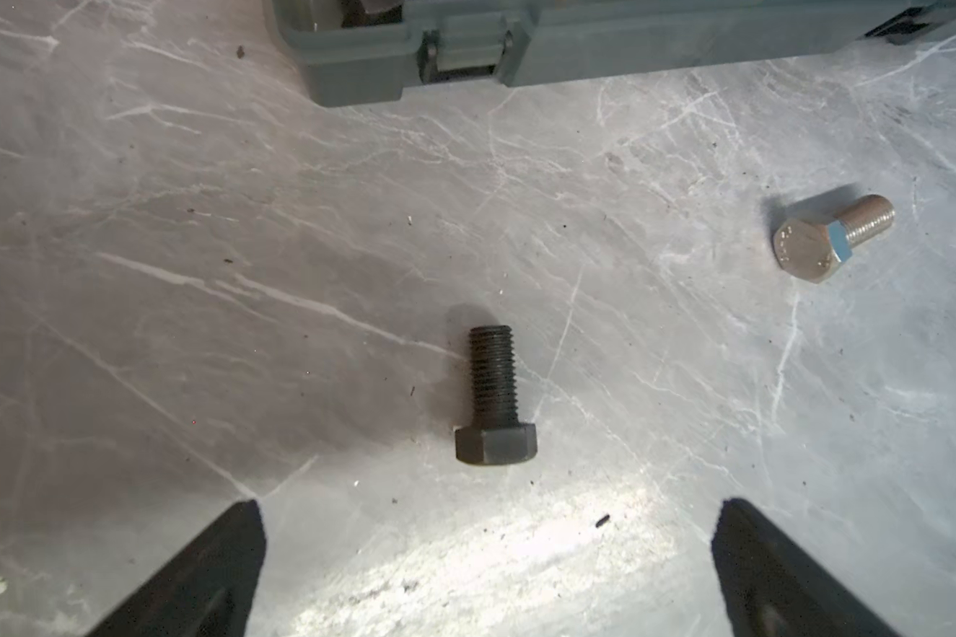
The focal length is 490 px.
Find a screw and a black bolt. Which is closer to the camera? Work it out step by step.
Screw: at (814, 247), depth ≈ 18.6 cm
Black bolt: at (496, 439), depth ≈ 14.7 cm
Compare the depths: 14.7 < 18.6
Closer to the camera: black bolt
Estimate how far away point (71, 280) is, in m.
0.149
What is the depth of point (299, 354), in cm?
16.0
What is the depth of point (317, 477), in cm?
15.7
